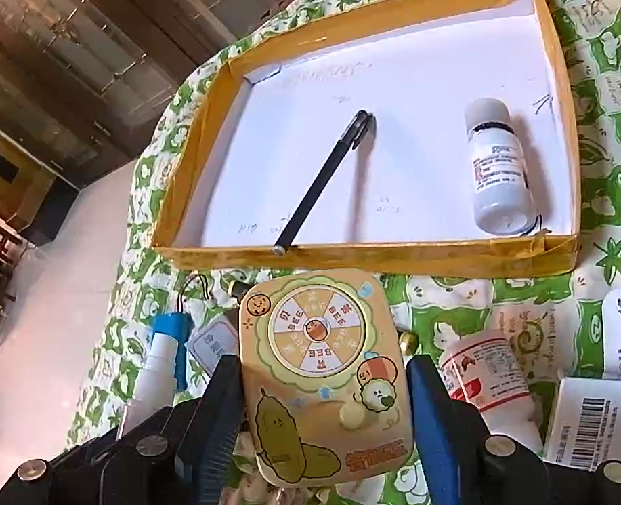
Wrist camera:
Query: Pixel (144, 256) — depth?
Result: roughly 0.40m
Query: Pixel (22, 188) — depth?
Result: roughly 2.28m
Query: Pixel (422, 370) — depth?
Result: roughly 0.11m
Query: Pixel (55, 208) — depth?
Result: roughly 2.42m
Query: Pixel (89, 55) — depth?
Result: roughly 1.46m
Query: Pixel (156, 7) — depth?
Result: roughly 1.21m
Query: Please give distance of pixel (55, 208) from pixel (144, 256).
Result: roughly 2.56m
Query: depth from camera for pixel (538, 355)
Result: roughly 0.17m
